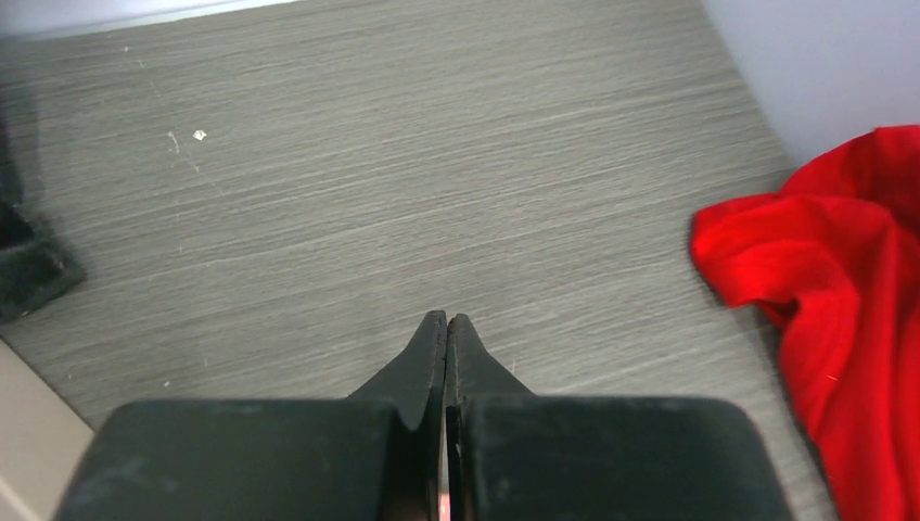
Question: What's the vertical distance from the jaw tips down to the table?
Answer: 0.126 m.

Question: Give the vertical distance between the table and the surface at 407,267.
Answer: 0.000 m.

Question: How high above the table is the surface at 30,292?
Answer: 0.020 m.

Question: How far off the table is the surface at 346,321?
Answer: 0.000 m.

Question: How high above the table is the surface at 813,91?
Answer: 0.025 m.

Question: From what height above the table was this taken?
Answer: 0.273 m.

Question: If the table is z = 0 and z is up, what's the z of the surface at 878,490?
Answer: 0.034 m.

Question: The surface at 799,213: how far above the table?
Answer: 0.035 m.

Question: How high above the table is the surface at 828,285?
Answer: 0.043 m.

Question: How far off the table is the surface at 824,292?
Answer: 0.045 m.

